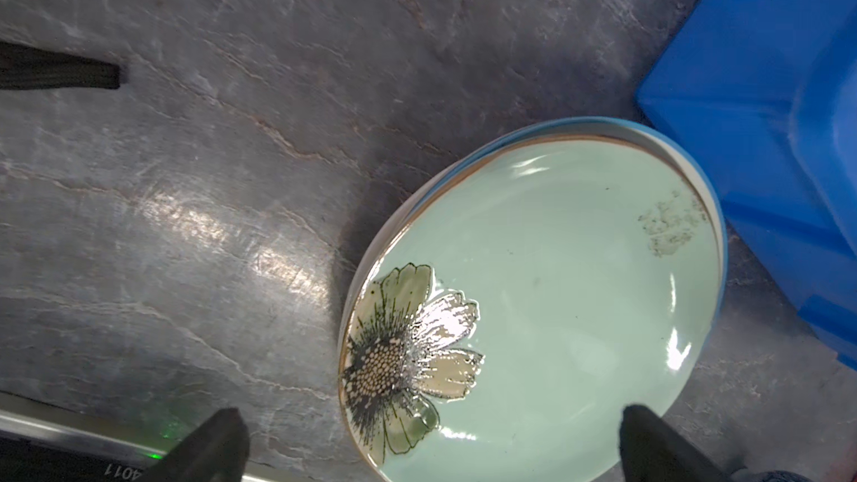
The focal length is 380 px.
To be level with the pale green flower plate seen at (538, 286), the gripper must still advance 9.9 cm.
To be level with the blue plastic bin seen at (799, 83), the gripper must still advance 7.4 cm.
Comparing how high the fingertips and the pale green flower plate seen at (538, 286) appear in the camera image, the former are lower.
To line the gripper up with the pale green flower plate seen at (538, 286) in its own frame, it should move 6.1 cm to the right and 3.1 cm down.
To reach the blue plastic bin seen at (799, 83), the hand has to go right.
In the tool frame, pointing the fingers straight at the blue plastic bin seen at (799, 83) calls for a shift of 13.2 cm to the right and 6.7 cm up.
